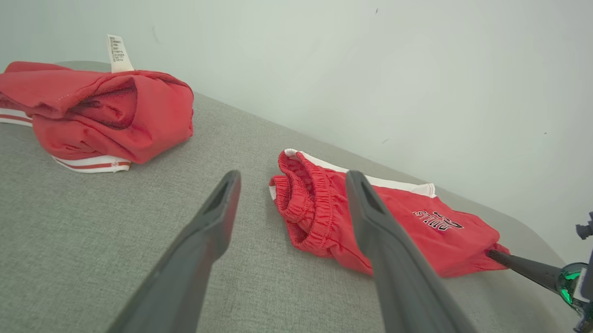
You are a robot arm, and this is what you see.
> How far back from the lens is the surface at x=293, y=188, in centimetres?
25.1 centimetres
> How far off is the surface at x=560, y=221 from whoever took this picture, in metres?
0.876 metres
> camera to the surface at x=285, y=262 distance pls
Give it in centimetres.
23.2 centimetres
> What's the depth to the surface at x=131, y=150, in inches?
8.5 inches
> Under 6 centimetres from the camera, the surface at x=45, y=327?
no
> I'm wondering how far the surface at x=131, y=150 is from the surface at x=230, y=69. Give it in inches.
15.6 inches
